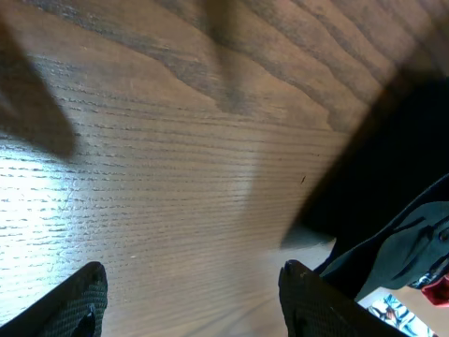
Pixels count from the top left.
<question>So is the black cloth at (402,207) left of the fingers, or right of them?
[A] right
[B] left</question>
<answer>[A] right</answer>
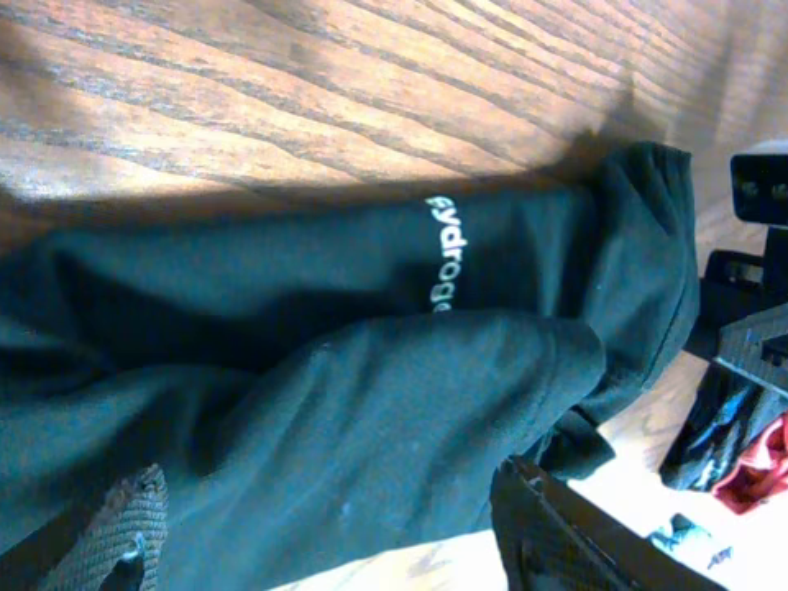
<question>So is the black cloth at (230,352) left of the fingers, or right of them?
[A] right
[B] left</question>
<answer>[B] left</answer>
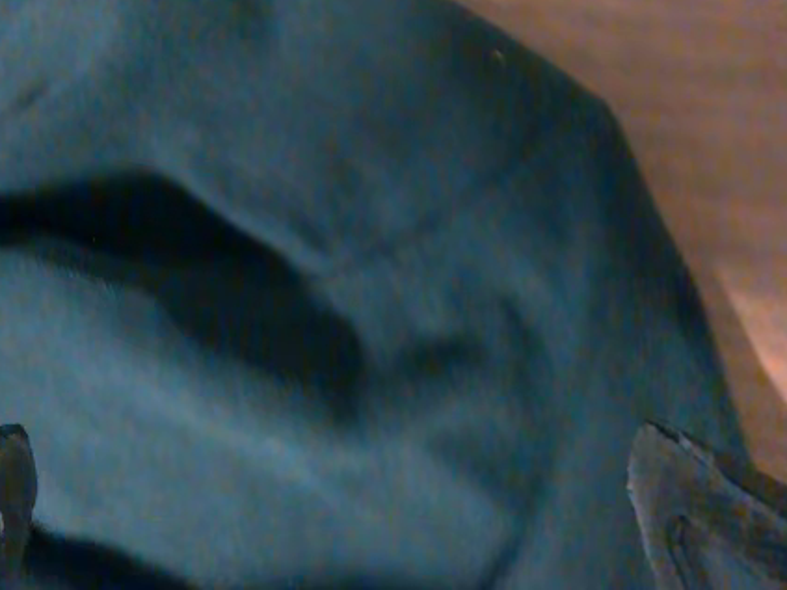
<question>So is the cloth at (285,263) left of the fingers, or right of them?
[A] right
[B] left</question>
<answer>[B] left</answer>
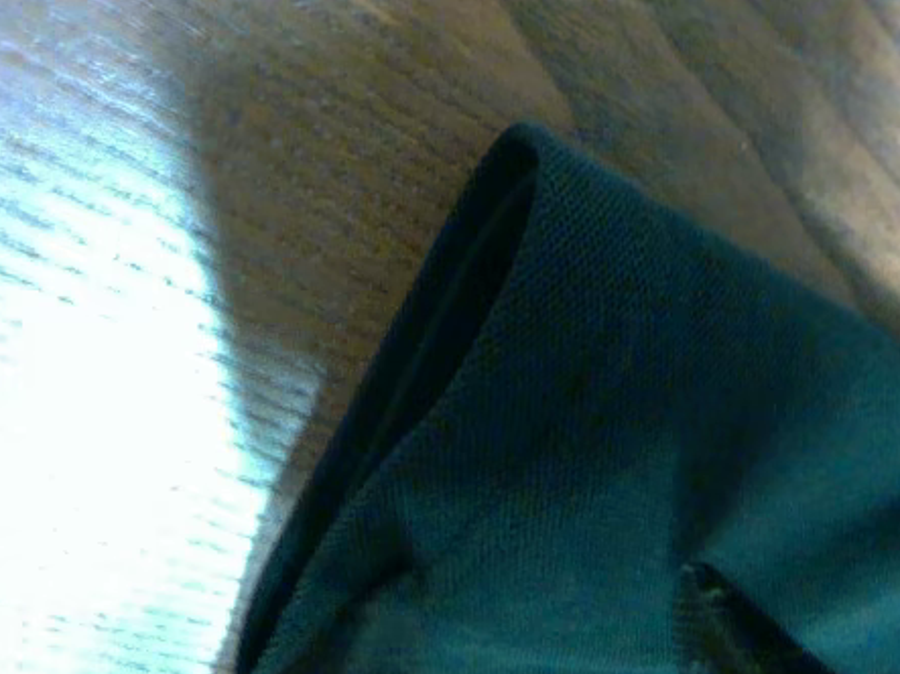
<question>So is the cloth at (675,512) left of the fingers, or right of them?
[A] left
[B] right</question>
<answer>[B] right</answer>
